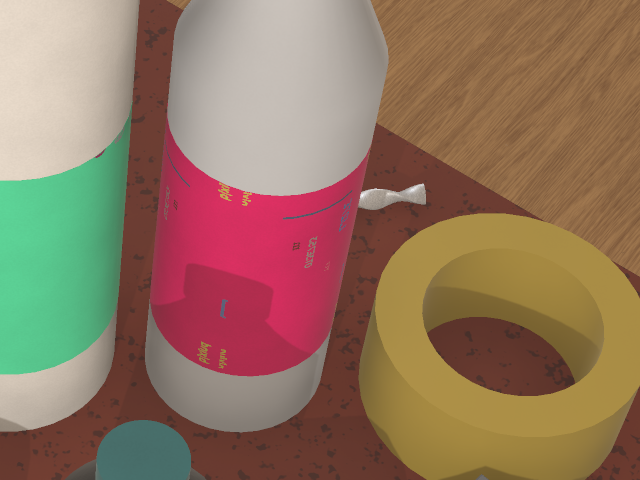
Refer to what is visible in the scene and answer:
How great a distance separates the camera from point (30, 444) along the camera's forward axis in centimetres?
77.3

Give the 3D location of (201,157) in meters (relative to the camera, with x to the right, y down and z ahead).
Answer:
(-0.042, -0.029, 0.673)

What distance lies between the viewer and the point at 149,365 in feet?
2.612

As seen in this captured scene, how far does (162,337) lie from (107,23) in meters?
0.182

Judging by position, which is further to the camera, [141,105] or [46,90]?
[141,105]

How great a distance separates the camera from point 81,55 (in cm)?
62.4

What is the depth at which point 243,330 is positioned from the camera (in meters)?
0.736

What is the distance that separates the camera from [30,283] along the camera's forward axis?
0.704 meters

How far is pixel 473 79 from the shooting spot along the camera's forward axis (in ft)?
6.643

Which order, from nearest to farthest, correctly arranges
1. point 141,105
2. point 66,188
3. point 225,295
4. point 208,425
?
1. point 66,188
2. point 225,295
3. point 208,425
4. point 141,105

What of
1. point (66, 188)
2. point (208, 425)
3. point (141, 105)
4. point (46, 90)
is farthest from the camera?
point (141, 105)

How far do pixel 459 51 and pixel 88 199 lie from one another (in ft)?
4.584

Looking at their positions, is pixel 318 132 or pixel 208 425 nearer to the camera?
pixel 318 132

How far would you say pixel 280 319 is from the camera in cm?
73.3

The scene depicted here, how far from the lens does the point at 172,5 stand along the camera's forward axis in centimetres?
94.6

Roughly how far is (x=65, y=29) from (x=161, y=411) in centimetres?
22.9

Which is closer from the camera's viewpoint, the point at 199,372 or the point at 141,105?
the point at 199,372

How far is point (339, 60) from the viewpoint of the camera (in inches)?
25.32

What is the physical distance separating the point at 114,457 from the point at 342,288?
0.840 ft

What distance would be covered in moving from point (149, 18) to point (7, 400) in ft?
0.827

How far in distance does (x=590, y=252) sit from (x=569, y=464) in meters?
0.095

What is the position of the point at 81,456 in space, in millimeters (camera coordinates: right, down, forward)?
(-96, 88, 773)

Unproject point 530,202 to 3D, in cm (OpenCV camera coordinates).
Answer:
(21.2, -3.8, 192.3)
